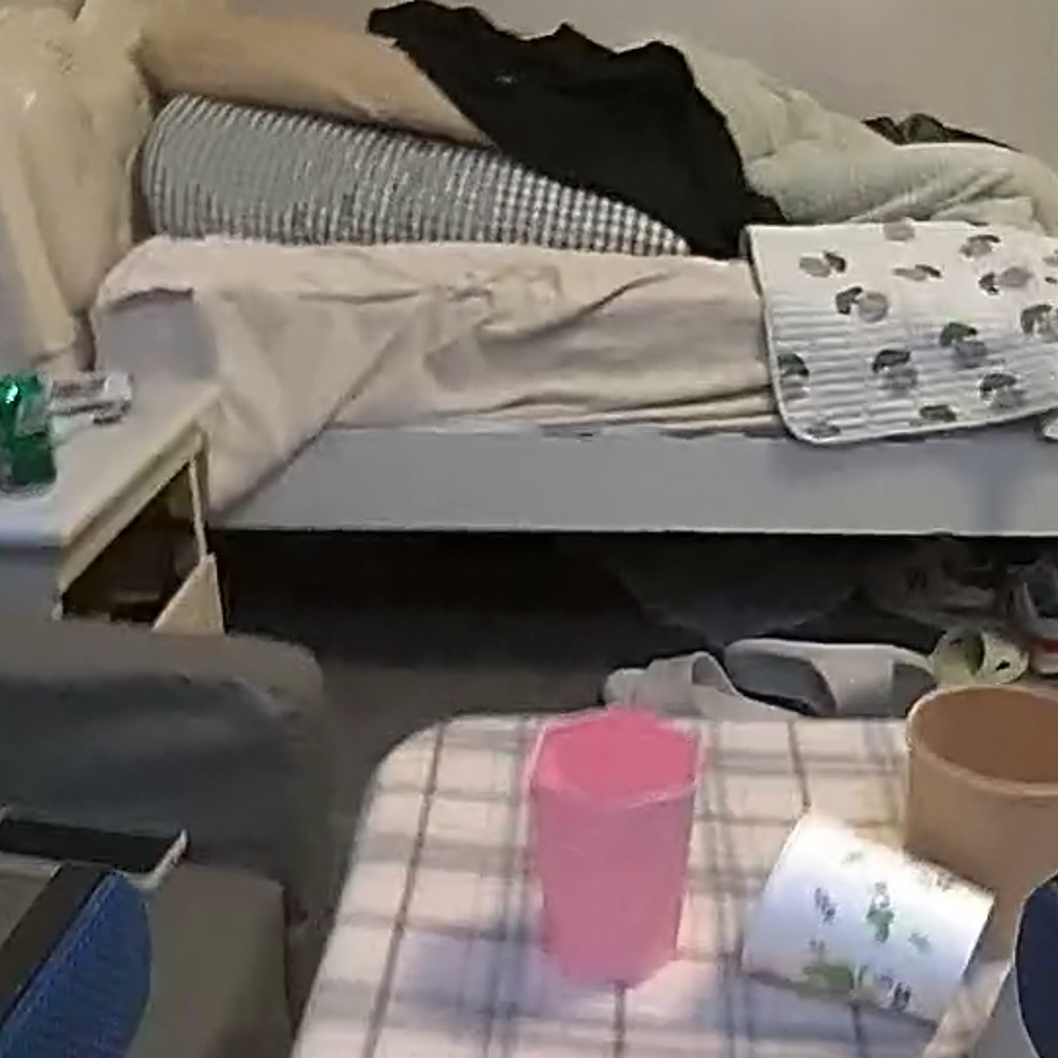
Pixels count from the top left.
Side to side, the width of the plastic cup at 618,781 is about two inches.
Of the phone and the plastic cup at 618,781, the shallower in depth is the plastic cup.
Based on the photo, the length of the plastic cup at 618,781 is estimated at four inches.
